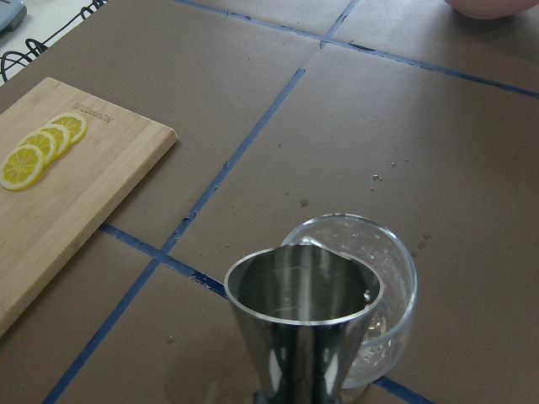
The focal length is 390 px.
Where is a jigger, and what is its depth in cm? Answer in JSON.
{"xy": [304, 300], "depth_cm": 18.8}
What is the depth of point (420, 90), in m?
0.500
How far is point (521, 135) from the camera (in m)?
0.447
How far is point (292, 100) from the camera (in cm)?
51.2
